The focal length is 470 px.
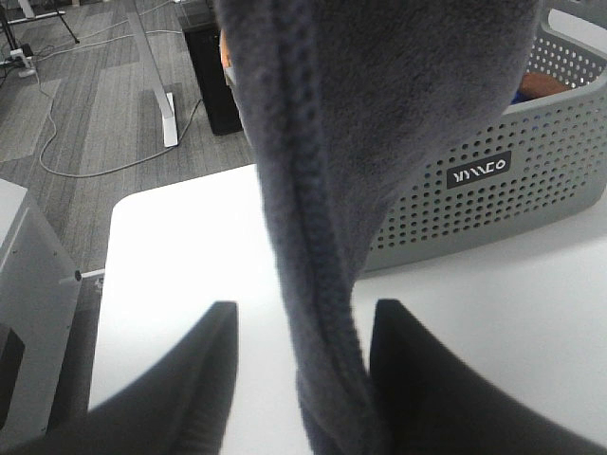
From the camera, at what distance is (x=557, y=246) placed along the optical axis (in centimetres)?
47.1

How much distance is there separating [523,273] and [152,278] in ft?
1.238

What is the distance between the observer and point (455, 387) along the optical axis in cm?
7.8

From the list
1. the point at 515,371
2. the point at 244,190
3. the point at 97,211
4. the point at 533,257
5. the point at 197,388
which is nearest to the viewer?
the point at 197,388

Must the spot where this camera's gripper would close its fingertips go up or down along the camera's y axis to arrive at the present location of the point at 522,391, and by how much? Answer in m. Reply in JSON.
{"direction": "down", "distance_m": 0.106}

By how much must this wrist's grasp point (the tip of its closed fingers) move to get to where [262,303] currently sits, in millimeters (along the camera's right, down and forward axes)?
(-41, 60, 347)

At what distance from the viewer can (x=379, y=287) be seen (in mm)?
460

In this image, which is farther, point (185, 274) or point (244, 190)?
point (244, 190)

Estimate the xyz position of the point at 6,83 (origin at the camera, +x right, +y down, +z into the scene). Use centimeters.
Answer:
(-173.8, -74.4, 279.9)

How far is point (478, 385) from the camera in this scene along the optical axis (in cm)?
8.0

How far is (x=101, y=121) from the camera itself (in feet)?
7.389

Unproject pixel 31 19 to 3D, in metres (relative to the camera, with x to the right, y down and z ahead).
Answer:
(-2.038, -1.438, 3.590)

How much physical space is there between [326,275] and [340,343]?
14mm

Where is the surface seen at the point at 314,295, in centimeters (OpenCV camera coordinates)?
(0.2, 1.5, 8.2)

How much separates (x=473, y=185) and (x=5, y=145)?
2350 mm

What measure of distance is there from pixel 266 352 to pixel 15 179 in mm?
1926

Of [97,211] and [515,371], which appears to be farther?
[97,211]

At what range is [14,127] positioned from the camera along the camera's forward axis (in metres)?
2.332

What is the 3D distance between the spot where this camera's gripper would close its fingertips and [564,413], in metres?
0.317

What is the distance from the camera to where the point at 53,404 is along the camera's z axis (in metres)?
1.121

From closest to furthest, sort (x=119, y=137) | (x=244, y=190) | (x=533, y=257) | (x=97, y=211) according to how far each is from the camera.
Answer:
(x=533, y=257), (x=244, y=190), (x=97, y=211), (x=119, y=137)

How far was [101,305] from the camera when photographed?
496 mm

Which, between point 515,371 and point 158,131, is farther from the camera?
point 158,131

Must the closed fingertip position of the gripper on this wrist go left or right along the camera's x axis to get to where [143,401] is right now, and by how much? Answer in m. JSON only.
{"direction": "left", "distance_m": 0.025}

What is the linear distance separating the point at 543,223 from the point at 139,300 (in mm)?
424

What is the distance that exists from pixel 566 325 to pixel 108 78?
2746mm

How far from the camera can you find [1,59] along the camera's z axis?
2976mm
